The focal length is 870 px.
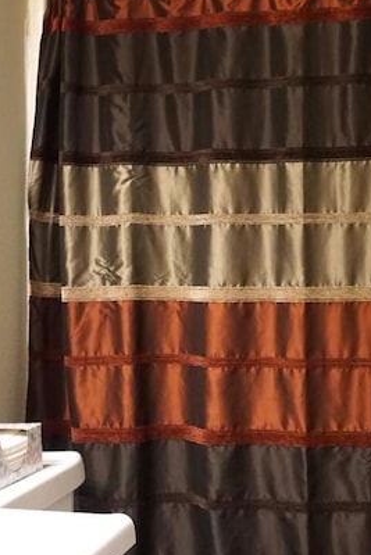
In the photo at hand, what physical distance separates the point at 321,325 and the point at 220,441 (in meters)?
0.37

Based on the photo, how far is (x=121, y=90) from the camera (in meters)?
2.15

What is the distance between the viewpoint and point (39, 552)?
1.25 m

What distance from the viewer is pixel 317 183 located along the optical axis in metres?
2.04

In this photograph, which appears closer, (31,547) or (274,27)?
(31,547)

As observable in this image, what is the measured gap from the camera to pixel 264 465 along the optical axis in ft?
6.87

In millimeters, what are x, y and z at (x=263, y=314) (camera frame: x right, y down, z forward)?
(188, 87, 2080)

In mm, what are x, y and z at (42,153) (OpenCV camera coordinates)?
(-350, -309, 2177)

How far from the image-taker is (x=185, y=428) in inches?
85.3

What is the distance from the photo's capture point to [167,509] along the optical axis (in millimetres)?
2184

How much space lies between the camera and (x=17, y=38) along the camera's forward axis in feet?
7.07

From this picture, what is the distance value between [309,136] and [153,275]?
510 millimetres

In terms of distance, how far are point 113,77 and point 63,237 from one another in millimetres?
418

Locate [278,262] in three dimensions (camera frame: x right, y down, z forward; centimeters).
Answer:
(22, -4, 206)

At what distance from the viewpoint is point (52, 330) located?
2220 millimetres

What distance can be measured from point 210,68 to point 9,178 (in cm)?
55

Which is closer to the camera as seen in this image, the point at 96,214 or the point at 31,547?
the point at 31,547

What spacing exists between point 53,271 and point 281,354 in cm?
61

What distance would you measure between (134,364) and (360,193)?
0.68 m

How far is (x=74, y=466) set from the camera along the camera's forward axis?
198 cm

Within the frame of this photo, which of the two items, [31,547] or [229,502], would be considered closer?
[31,547]
